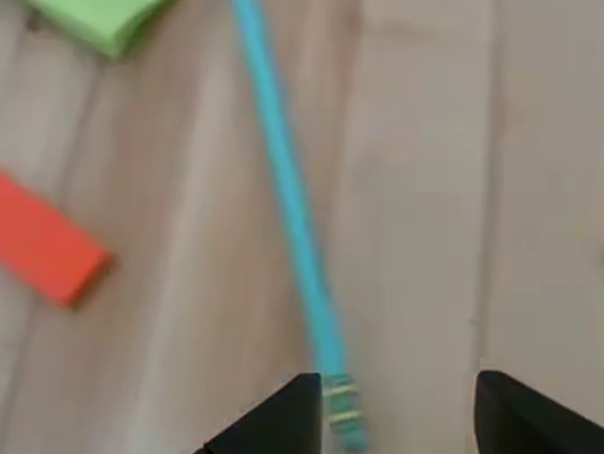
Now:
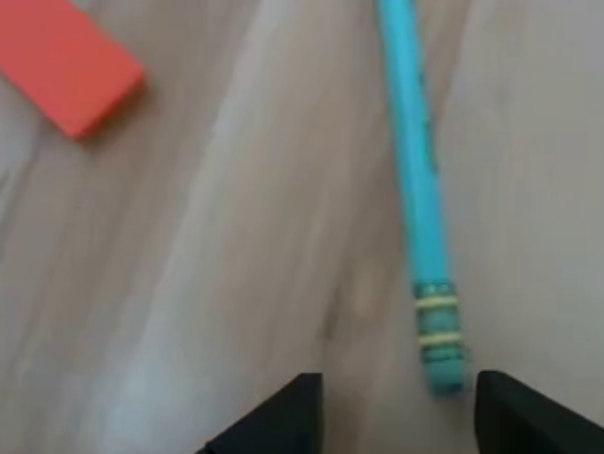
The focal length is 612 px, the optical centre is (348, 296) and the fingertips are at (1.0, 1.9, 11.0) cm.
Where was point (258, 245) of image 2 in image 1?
[207, 365]
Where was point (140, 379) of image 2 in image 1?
out of view
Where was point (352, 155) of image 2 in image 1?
[265, 291]
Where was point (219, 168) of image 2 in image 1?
[171, 313]
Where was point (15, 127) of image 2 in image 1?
[14, 298]
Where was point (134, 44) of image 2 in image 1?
[95, 227]
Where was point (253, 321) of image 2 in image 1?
[210, 420]
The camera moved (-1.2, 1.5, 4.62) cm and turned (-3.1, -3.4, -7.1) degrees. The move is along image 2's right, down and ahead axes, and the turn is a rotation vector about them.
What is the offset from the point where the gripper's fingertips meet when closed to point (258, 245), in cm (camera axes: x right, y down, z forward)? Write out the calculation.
In image 1: (207, 365)
Lens distortion: small
Without the rotation = (207, 365) rotated by (3.1, 3.4, 7.1) degrees = (240, 316)
Parallax in y = 316 - 245 = 71 px
Pixels from centre = 316 - 296 = 20 px
Depth = (focal length * move down - pixels from centre * move ahead) / parallax = (612 * 1.5 - 20 * 4.62) / 71 = (918 - 92.4) / 71 = 825.6 / 71 = 11.6 cm
Right of the camera = (x - centre x) * depth / focal length = (258 - 348) * 11.6 / 612 = -1.7 cm
Down from the camera = (y - centre y) * depth / focal length = (245 - 296) * 11.6 / 612 = -1.0 cm
From the fingertips = (right, down, depth) - fingertips = (-1.7, -1.0, 11.6) - (1.0, 1.9, 11.0) = (-2.7, -2.9, 0.6) cm
If I closed now, would that point be between the fingertips? no
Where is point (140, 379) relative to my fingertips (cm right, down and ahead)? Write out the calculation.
In image 1: out of view, so can't triangulate
Depth ≈ 11.1 cm
Right of the camera = (x - centre x) * depth / focal length = (140 - 348) * 11.1 / 612 = -3.8 cm
Down from the camera = (y - centre y) * depth / focal length = (379 - 296) * 11.1 / 612 = 1.5 cm
From the fingertips = (right, down, depth) - fingertips = (-3.8, 1.5, 11.1) - (1.0, 1.9, 11.0) = (-4.8, -0.4, 0.1) cm
If I closed now, would that point be between the fingertips? maybe
